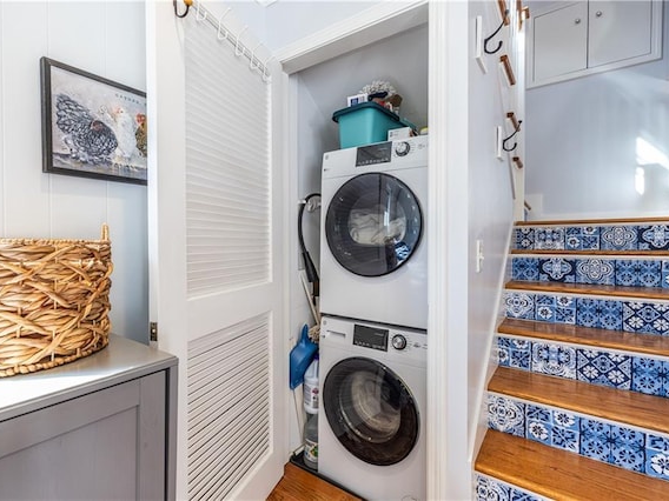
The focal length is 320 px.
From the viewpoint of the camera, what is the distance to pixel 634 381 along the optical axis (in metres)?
1.24

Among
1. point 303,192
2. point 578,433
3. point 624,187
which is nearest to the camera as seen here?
point 578,433

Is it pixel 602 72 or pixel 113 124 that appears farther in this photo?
pixel 602 72

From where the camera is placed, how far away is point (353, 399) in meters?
1.57

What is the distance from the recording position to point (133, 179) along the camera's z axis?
1006 mm

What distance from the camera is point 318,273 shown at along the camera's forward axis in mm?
1876

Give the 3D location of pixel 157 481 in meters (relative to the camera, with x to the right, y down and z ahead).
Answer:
(-0.36, 0.47, 0.63)

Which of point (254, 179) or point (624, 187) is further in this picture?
point (624, 187)

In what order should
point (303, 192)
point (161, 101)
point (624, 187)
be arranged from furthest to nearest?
point (624, 187) → point (303, 192) → point (161, 101)

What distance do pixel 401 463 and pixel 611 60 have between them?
366cm

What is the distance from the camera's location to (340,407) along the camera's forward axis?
1566 mm

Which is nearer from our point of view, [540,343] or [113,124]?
[113,124]

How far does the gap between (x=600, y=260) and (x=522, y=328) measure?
22.2 inches

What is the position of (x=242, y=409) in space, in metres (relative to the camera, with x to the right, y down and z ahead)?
(-0.38, 0.66, 1.29)

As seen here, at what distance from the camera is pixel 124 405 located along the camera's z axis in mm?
570

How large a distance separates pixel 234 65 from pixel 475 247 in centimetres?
115

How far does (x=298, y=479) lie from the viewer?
1.60 m

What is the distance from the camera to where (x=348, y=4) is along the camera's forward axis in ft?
4.43

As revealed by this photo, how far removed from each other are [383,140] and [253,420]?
4.85ft

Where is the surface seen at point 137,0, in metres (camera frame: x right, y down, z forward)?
(-0.65, -0.82, 1.02)

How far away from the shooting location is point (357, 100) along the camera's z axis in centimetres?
168

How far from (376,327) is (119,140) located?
122 cm

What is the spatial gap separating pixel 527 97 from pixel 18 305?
13.2 feet
